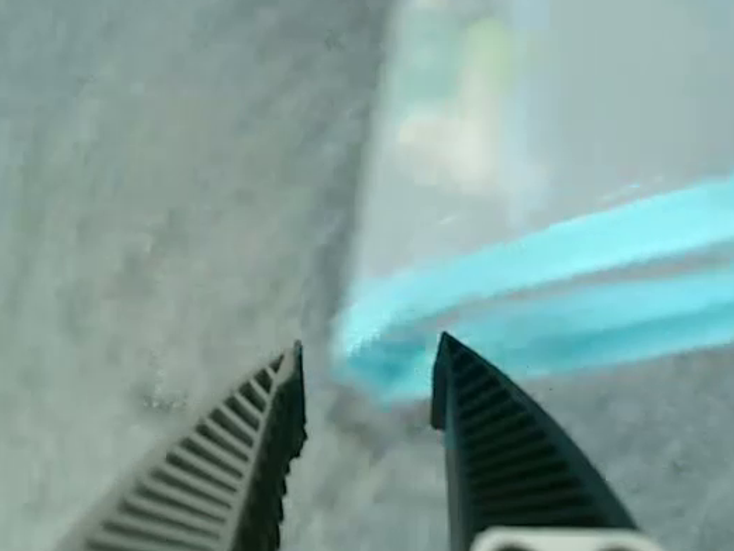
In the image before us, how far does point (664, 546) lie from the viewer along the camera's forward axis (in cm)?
21.3

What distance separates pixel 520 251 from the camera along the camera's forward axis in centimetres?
22.7

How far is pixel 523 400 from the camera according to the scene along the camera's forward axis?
0.109 metres

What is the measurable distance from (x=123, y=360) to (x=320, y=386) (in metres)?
0.081

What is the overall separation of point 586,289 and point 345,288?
8.7 centimetres

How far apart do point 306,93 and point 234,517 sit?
195 millimetres

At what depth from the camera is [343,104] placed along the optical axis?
24.6 centimetres

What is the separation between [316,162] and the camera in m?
0.246

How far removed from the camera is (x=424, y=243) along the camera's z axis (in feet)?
0.773

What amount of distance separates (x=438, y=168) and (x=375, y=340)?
0.224ft

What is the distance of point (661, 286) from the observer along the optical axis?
8.67 inches

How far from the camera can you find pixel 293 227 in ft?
0.803

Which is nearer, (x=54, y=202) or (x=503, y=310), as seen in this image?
(x=503, y=310)

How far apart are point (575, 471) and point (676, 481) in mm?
149

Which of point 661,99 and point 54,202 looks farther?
point 54,202

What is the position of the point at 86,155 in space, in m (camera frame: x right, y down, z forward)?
(-0.116, -0.049, 0.264)

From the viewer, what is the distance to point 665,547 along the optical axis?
0.213m

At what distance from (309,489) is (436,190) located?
0.120 metres

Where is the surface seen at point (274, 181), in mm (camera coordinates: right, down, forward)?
(-36, -37, 248)

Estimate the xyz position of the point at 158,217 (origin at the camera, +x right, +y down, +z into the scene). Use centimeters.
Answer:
(-8.4, -2.3, 25.5)
